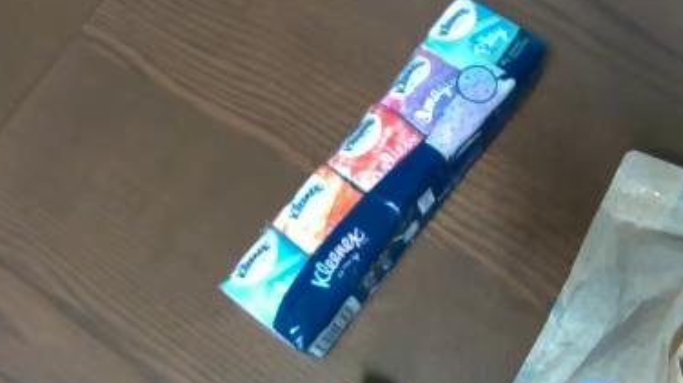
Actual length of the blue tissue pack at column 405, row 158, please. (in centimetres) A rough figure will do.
26 cm
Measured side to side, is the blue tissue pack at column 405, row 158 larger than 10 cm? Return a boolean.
false
